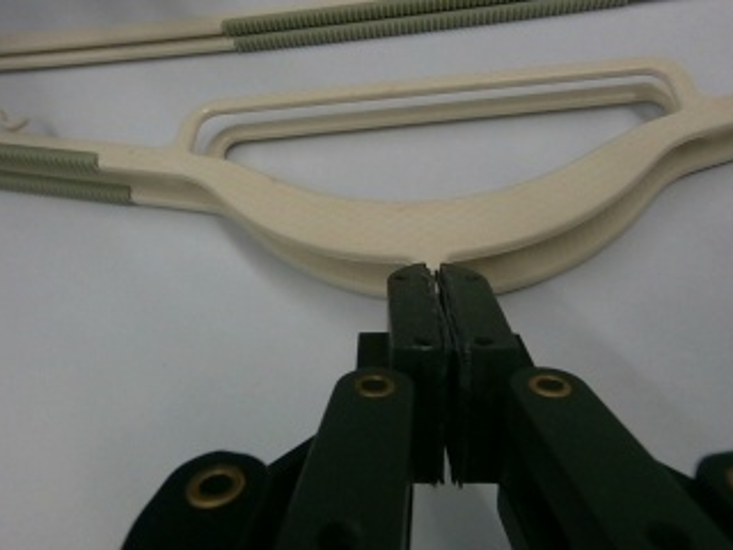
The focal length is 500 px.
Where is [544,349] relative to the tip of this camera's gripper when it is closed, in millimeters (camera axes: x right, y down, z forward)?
(30, 12, 10)

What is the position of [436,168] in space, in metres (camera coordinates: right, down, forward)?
(0.022, -0.033, 0.154)

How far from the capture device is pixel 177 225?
16.0 cm

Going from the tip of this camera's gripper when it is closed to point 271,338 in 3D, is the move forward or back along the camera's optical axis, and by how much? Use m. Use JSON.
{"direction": "forward", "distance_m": 0.024}

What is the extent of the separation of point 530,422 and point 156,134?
168mm

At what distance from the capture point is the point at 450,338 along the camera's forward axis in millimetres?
80

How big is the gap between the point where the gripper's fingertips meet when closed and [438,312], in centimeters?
2.7

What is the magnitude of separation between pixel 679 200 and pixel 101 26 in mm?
235

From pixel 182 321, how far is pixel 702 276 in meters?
0.14

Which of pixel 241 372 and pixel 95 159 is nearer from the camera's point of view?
pixel 241 372

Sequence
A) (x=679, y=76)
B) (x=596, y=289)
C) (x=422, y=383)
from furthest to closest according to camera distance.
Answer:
1. (x=679, y=76)
2. (x=596, y=289)
3. (x=422, y=383)

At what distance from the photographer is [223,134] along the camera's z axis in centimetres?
17.1

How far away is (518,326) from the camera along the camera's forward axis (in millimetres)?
125

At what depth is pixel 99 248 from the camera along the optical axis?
0.16 m

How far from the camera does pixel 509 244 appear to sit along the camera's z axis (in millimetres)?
107

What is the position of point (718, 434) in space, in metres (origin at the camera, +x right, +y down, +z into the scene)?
(0.078, 0.035, 0.106)

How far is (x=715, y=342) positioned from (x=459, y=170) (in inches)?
3.24

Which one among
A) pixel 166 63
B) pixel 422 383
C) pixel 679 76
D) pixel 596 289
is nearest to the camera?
pixel 422 383

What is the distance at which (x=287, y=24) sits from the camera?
0.20 m

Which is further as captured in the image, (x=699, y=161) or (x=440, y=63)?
(x=440, y=63)

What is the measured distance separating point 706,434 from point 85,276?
17.3cm

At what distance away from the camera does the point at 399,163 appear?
0.16m

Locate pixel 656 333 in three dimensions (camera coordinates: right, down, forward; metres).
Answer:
(0.071, 0.014, 0.119)

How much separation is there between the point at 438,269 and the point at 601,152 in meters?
0.06

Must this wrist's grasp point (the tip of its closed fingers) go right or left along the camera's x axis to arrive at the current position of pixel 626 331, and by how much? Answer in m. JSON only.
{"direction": "right", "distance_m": 0.050}

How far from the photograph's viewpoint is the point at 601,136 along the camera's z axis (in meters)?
0.15

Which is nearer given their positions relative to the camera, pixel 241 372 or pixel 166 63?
pixel 241 372
